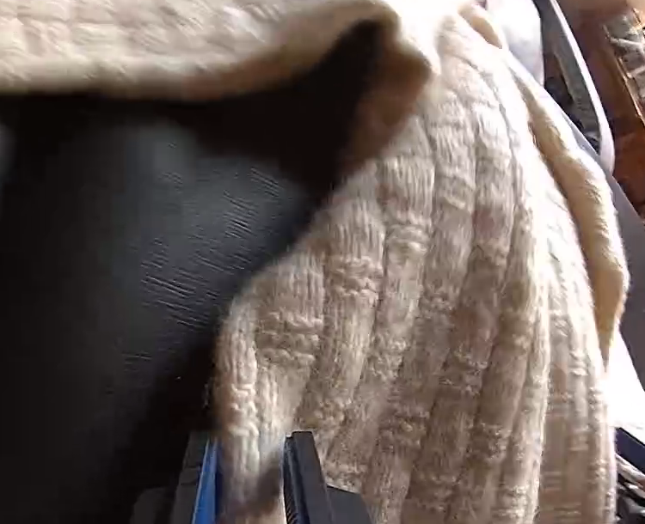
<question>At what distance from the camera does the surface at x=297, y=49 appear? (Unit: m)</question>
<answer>0.164</answer>
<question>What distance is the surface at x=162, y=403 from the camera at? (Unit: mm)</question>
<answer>122</answer>
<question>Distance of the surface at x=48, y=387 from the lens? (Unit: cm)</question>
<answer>10.7</answer>
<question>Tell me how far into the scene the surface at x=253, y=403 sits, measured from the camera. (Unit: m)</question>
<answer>0.116</answer>
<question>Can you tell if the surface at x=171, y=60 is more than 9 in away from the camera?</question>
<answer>Nope</answer>
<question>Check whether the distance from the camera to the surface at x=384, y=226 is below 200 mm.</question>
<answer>Yep</answer>
